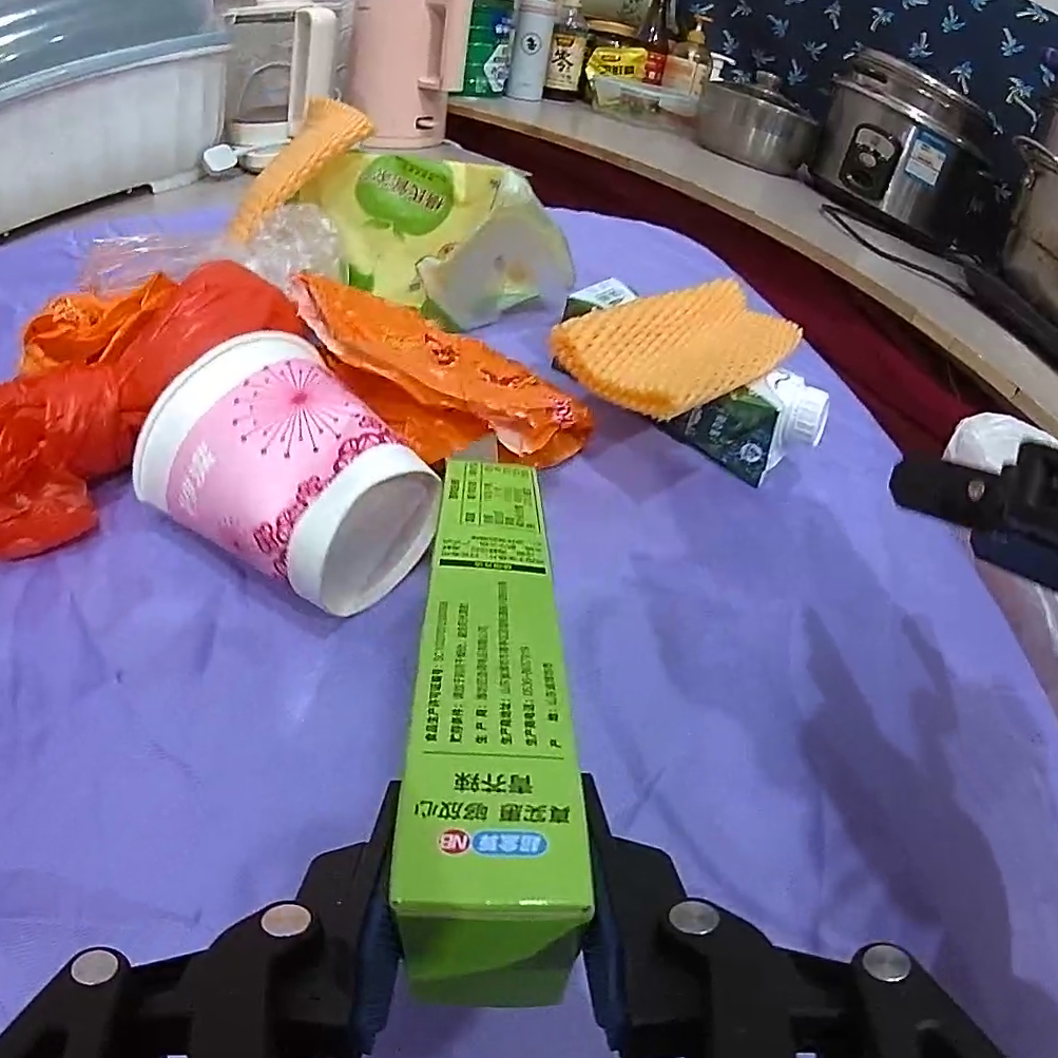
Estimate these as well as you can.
What's the minimum gripper opening that fits around the long green carton box at (487,849), in meters?
Answer:
0.027 m
Depth check: which is nearer the camera, the pink paper cup at (253,449) or the long green carton box at (487,849)?
Answer:
the long green carton box
Tell me the distance between the red bag at (7,459) and the pink paper cup at (253,449). Answer in meters.
Answer:
0.094 m
